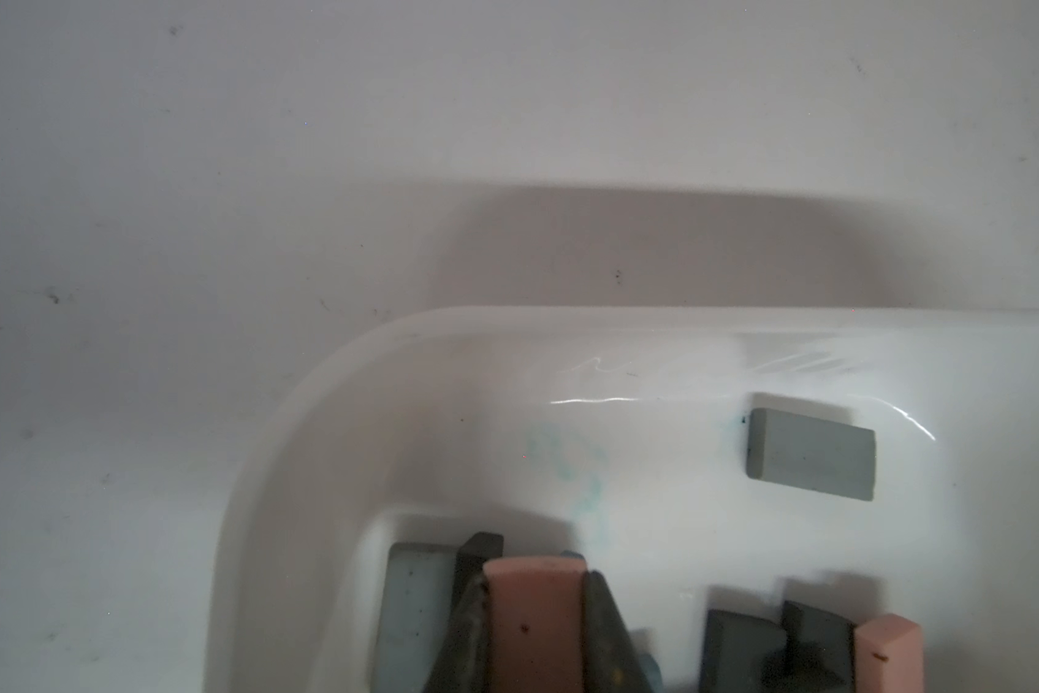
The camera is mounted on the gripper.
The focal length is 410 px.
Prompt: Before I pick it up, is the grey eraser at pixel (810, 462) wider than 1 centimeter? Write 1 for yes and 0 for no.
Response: 1

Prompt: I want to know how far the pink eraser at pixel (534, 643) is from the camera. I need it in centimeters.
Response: Maybe 8.1 centimeters.

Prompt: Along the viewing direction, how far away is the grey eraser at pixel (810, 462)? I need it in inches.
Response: It's 5.8 inches away.

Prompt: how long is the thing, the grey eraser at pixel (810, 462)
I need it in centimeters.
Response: Around 5.0 centimeters long.

